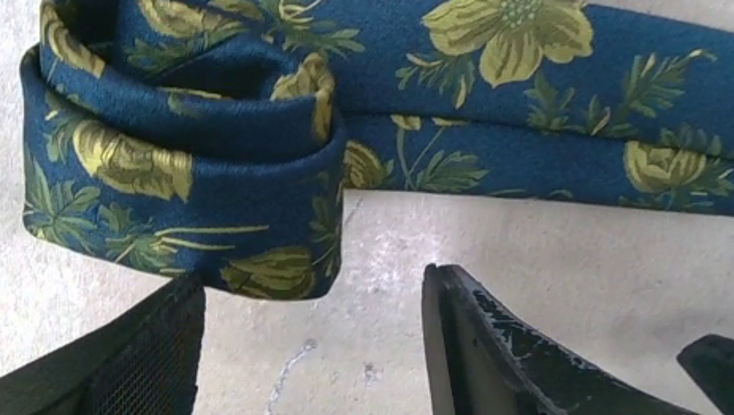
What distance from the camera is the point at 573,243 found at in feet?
0.68

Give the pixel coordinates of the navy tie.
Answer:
(566, 79)

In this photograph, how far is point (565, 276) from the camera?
0.21 meters

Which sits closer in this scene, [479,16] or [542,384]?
[542,384]

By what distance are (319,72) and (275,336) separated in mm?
92

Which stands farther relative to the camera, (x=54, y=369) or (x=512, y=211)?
(x=512, y=211)

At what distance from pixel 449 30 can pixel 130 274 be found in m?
0.11

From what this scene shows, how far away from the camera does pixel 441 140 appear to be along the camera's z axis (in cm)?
18.2

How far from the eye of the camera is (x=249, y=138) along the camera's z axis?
136 mm

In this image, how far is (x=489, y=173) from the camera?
187 mm

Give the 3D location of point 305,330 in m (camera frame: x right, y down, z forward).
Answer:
(-0.018, 0.036, 0.205)

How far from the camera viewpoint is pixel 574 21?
17.0 cm

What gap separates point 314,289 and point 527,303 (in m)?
0.08

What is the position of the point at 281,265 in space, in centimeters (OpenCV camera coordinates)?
(-1.8, 1.2, 14.6)

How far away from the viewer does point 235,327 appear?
0.663 feet

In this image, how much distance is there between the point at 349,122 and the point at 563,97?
0.185 feet

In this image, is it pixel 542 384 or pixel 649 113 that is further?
pixel 649 113

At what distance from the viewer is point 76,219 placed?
0.14 metres
